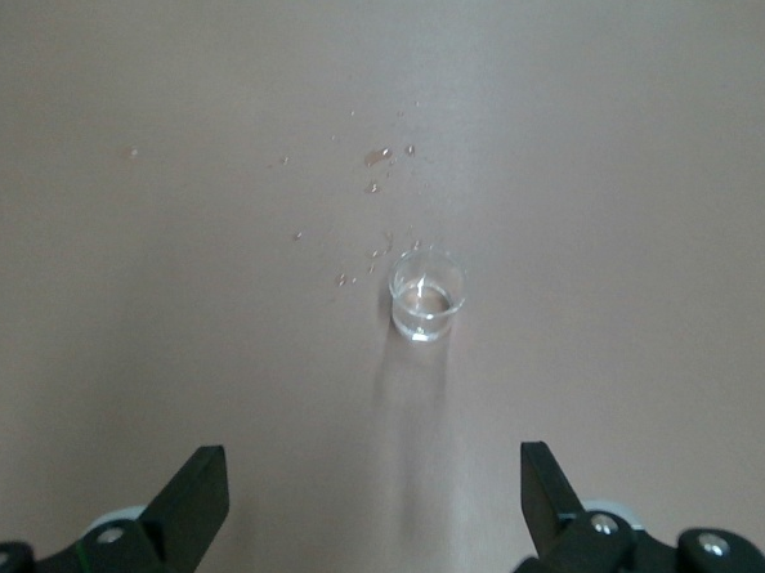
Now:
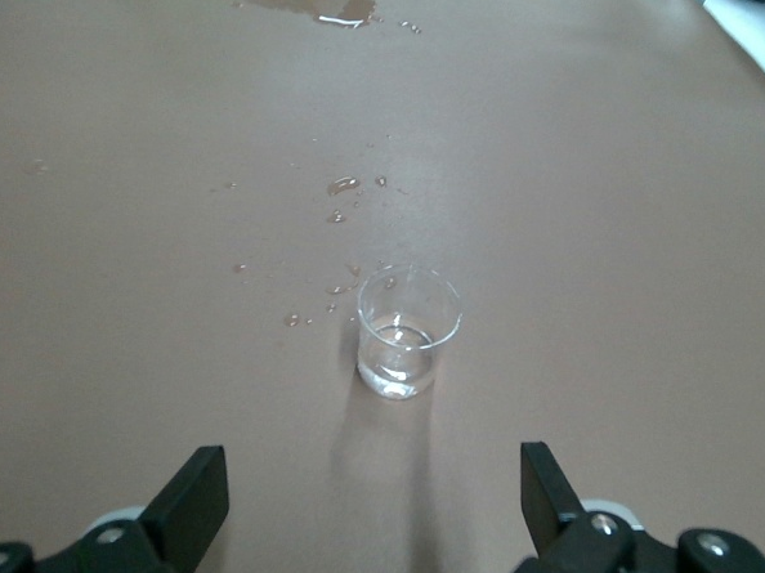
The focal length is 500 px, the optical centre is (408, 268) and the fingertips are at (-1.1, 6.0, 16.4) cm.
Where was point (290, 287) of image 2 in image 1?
[337, 252]
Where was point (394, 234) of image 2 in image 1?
[421, 202]
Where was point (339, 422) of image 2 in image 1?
[378, 362]
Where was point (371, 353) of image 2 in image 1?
[401, 313]
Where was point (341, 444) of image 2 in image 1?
[381, 377]
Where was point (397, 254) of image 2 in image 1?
[423, 220]
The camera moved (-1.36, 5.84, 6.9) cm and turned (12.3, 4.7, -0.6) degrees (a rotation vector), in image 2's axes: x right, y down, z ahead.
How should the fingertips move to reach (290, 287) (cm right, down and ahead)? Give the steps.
Same point in image 1: (337, 252)
Lens distortion: small
With the camera's turn undone = (337, 252) rotated by (-12.3, -4.7, 0.6) degrees = (292, 360)
Disparity in y = 360 − 287 = 73 px
Pixels from centre = 360 − 268 = 92 px
Depth = (focal length × move down − pixels from centre × move ahead) ÷ disparity = (500 × 5.84 − 92 × 6.9) ÷ 73 = (2920 − 634.8) ÷ 73 = 2285.2 ÷ 73 = 31.3 cm
Right of the camera = (x − centre x) × depth ÷ focal length = (290 − 408) × 31.3 ÷ 500 = -7.4 cm
Down from the camera = (y − centre y) × depth ÷ focal length = (287 − 268) × 31.3 ÷ 500 = 1.2 cm
From the fingertips = (right, down, depth) − fingertips = (-7.4, 1.2, 31.3) − (-1.1, 6.0, 16.4) = (-6.3, -4.8, 14.9) cm
Between the fingers? no
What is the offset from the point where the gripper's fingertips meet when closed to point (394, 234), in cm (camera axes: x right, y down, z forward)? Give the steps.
Same point in image 1: (421, 202)
Lens distortion: small
With the camera's turn undone = (421, 202) rotated by (-12.3, -4.7, 0.6) degrees = (380, 310)
Disparity in y = 310 − 234 = 76 px
Pixels from centre = 310 − 268 = 42 px
Depth = (focal length × move down − pixels from centre × move ahead) ÷ disparity = (500 × 5.84 − 42 × 6.9) ÷ 76 = (2920 − 289.8) ÷ 76 = 2630.2 ÷ 76 = 34.6 cm
Right of the camera = (x − centre x) × depth ÷ focal length = (394 − 408) × 34.6 ÷ 500 = -1.0 cm
Down from the camera = (y − centre y) × depth ÷ focal length = (234 − 268) × 34.6 ÷ 500 = -2.4 cm
From the fingertips = (right, down, depth) − fingertips = (-1.0, -2.4, 34.6) − (-1.1, 6.0, 16.4) = (0.1, -8.4, 18.2) cm
Between the fingers? no
